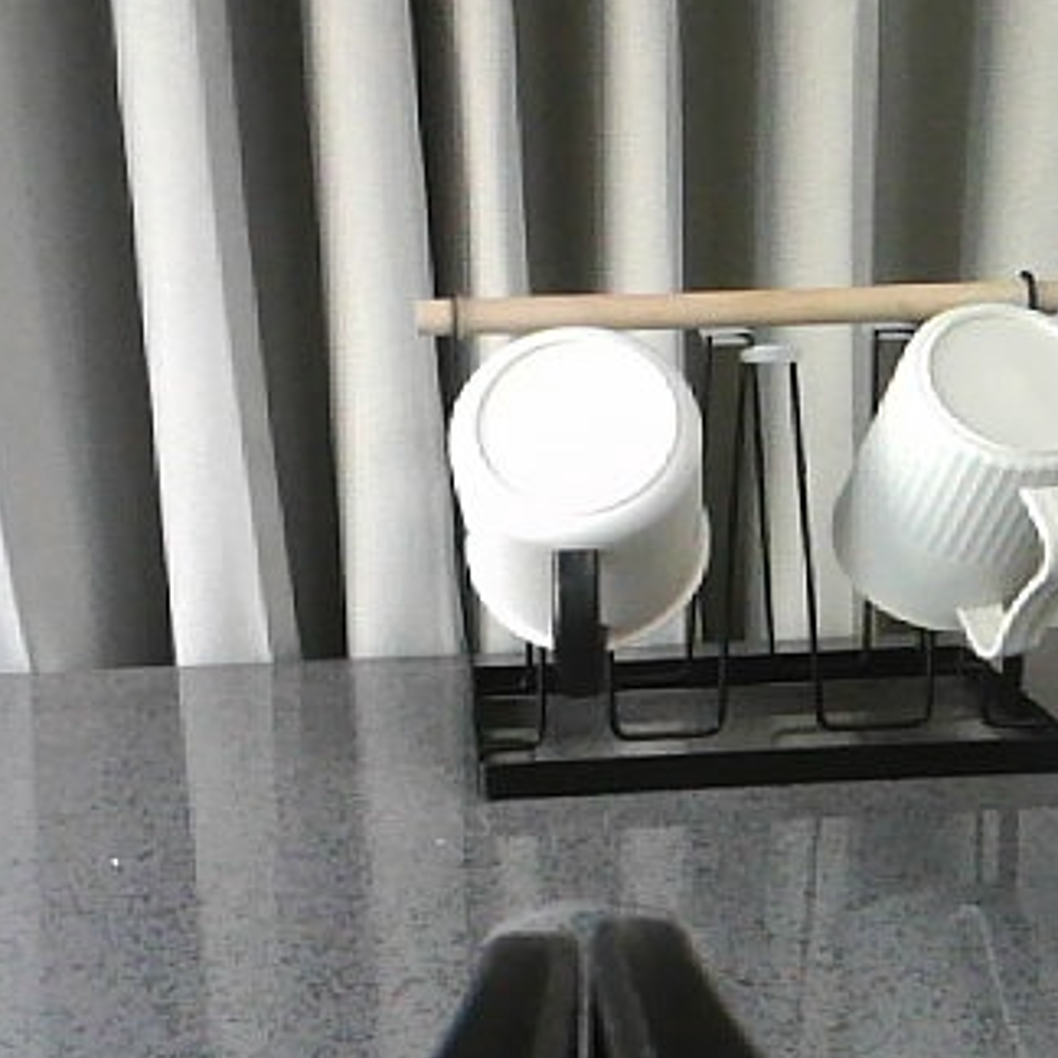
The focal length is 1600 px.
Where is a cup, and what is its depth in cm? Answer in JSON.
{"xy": [958, 524], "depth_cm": 55.1}
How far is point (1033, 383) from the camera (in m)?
0.548
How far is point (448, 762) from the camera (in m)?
0.620
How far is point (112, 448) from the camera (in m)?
0.756
